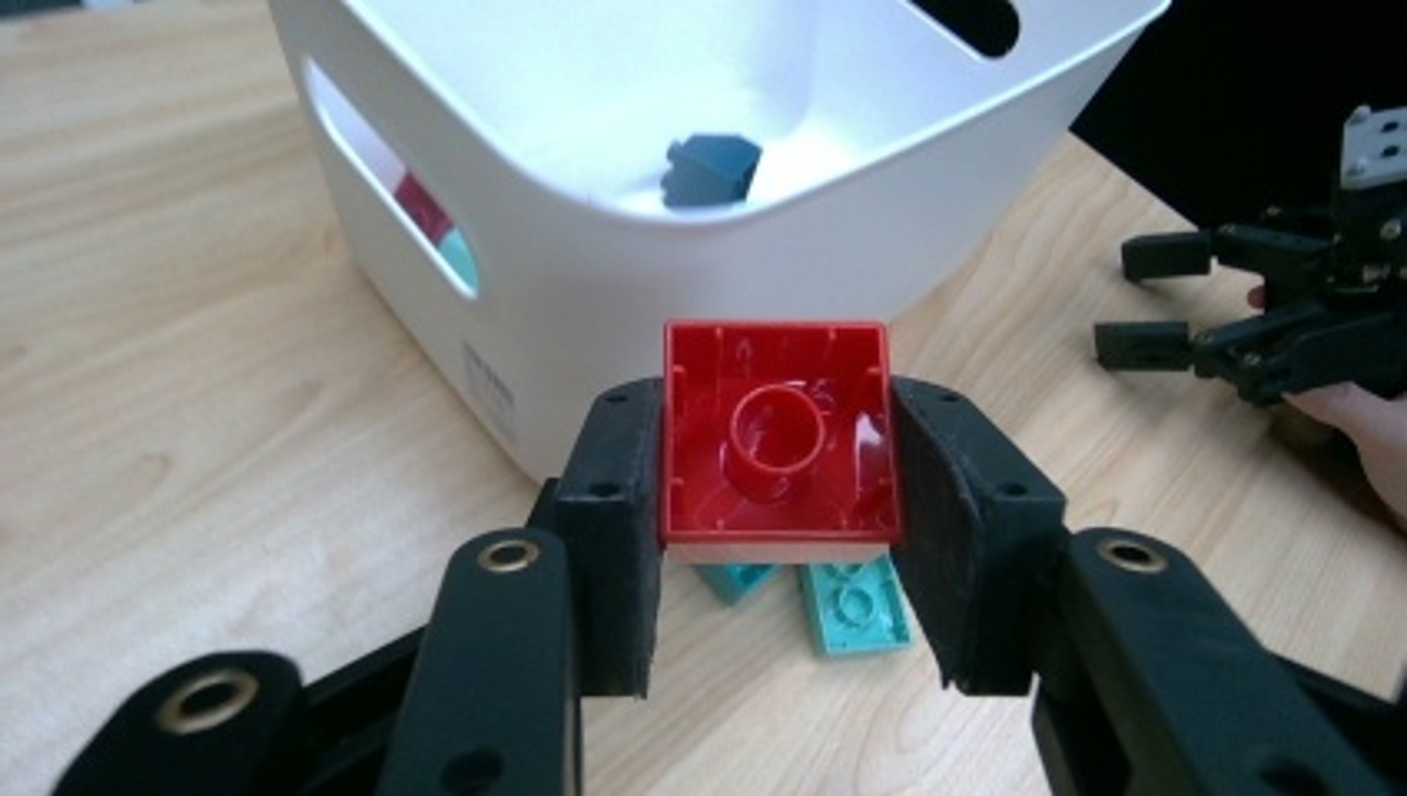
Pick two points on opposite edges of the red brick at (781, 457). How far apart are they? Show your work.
Physical span ≈ 3.4 cm
Endpoints: (781, 323), (781, 562)
Span in the image = 562 − 323 = 239 px
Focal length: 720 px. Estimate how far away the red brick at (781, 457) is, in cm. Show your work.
Distance from the camera = focal length × physical span ÷ span in the image = 720 × 3.4 ÷ 239 = 10.2 cm
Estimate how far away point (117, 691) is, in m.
0.196
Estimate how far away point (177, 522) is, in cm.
22.2
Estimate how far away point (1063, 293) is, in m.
0.378
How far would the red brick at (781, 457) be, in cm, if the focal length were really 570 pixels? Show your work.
Distance from the camera = focal length × physical span ÷ span in the image = 570 × 3.4 ÷ 239 = 8.1 cm
